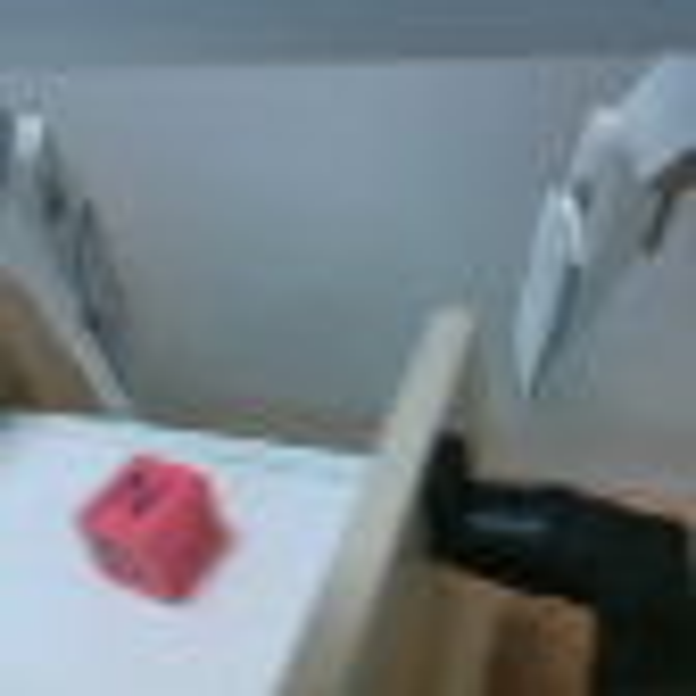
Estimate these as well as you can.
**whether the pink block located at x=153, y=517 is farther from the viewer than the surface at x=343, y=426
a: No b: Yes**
a: No

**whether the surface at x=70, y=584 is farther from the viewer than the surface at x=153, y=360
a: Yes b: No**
b: No

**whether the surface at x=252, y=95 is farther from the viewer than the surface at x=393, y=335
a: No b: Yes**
a: No

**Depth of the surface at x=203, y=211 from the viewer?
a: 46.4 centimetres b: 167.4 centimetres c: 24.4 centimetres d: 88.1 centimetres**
a: 46.4 centimetres

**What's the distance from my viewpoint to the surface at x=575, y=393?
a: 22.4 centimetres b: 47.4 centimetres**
b: 47.4 centimetres

